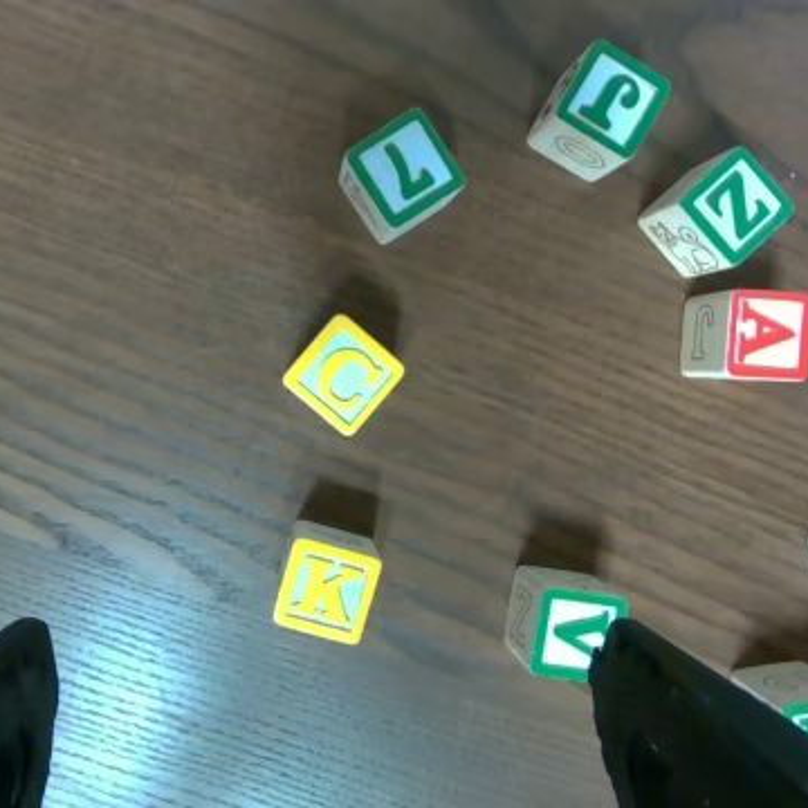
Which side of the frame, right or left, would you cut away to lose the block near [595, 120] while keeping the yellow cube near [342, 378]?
right
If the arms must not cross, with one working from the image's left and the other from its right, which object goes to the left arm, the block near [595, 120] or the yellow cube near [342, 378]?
the yellow cube
